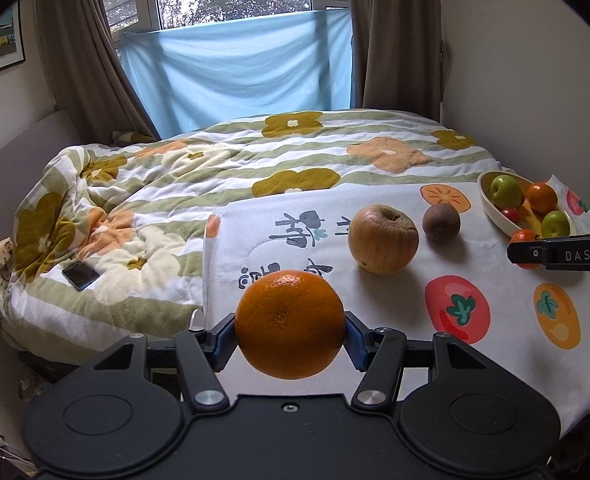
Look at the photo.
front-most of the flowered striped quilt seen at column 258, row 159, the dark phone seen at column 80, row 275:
The dark phone.
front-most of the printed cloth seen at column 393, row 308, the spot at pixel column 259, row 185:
The printed cloth seen at column 393, row 308.
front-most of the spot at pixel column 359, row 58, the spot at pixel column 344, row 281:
The spot at pixel column 344, row 281.
